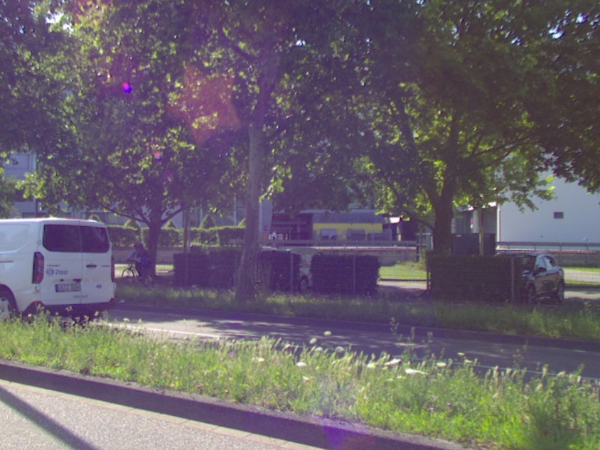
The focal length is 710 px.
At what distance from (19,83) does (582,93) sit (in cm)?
1858

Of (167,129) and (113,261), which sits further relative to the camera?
(167,129)

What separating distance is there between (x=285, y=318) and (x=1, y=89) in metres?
15.1

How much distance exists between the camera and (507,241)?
68003mm

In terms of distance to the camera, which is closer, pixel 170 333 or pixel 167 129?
pixel 170 333

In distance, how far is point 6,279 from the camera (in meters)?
11.4

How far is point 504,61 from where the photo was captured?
17893 millimetres

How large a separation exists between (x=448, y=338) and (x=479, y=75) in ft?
22.5

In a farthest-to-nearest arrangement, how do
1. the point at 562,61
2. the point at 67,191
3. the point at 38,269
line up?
the point at 67,191, the point at 562,61, the point at 38,269

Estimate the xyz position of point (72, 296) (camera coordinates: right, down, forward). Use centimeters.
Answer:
(-355, 110, 1066)

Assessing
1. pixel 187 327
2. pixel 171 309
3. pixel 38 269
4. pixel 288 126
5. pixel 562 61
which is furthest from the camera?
pixel 562 61

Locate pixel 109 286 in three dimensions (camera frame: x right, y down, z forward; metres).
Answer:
(-3.12, 0.98, 11.27)

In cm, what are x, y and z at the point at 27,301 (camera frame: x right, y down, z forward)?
(-443, 121, 1106)

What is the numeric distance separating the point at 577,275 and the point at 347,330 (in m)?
9.56

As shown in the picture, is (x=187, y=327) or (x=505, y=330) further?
(x=187, y=327)

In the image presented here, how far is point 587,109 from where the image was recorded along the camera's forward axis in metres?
24.2

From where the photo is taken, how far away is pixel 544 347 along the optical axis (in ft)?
39.2

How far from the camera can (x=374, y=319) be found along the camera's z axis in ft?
45.5

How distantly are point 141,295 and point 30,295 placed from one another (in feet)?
6.19

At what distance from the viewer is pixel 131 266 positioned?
11753 mm

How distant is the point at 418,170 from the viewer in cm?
2264

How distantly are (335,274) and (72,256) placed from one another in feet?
48.8

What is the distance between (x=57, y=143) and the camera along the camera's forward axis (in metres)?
26.9
